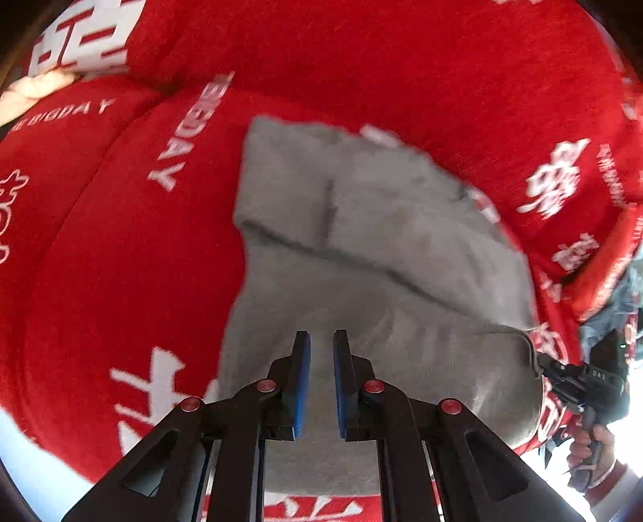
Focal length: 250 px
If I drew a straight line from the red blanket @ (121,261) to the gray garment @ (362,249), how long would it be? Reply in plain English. The segment joining the red blanket @ (121,261) and the gray garment @ (362,249) has a length of 19.8 cm.
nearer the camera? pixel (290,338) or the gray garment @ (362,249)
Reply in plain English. Weighing pixel (290,338) against the gray garment @ (362,249) for camera distance, the nearer is pixel (290,338).
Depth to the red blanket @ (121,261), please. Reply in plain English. Looking through the camera, the red blanket @ (121,261) is about 14.6 cm away.
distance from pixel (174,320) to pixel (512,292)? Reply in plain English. The distance from pixel (174,320) to pixel (512,292) is 39.8 cm.
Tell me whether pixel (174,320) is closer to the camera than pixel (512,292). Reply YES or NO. YES
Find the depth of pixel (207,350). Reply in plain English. The photo places pixel (207,350) at a depth of 15.0 cm.
